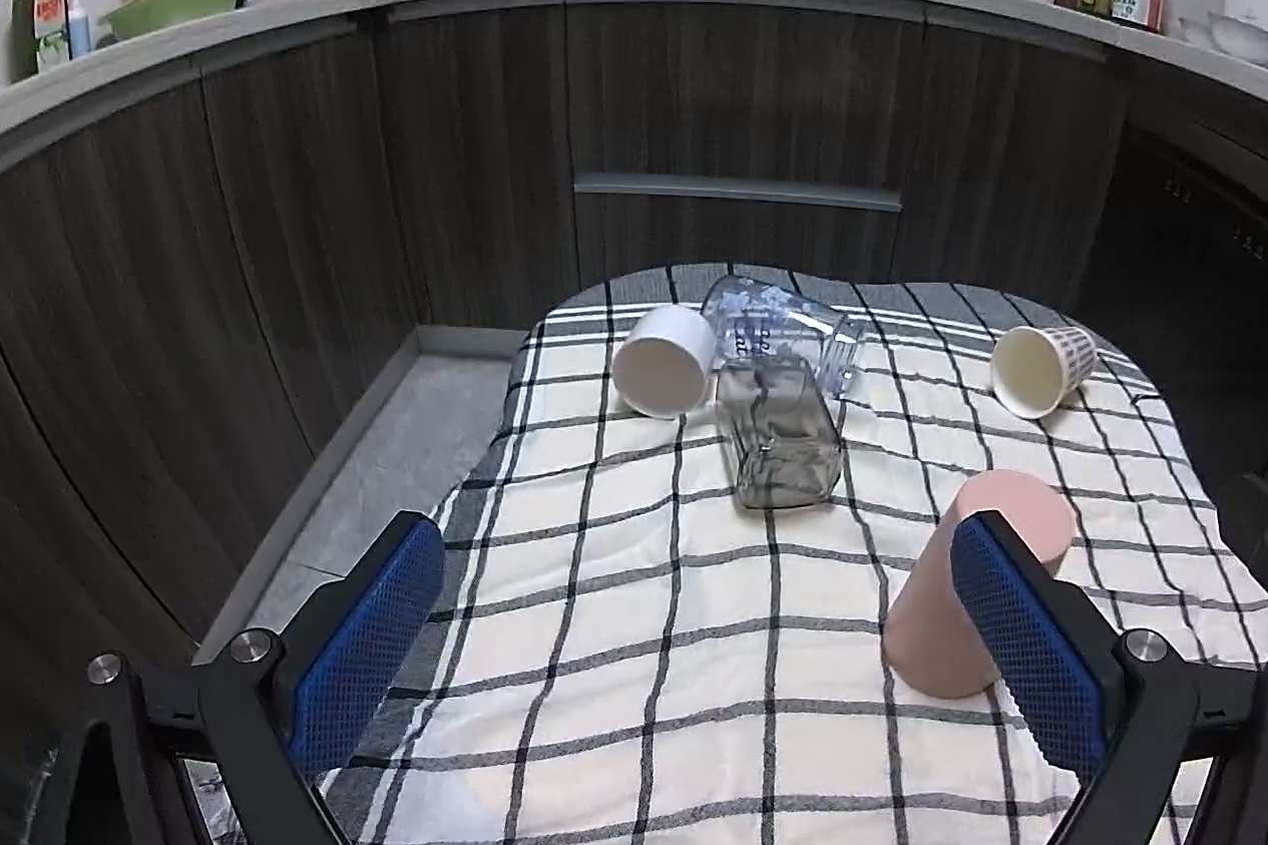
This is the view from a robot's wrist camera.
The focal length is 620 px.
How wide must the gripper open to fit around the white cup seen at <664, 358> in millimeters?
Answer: Roughly 72 mm
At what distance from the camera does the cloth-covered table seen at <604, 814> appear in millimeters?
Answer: Roughly 214 mm
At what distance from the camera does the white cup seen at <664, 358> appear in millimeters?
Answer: Roughly 431 mm
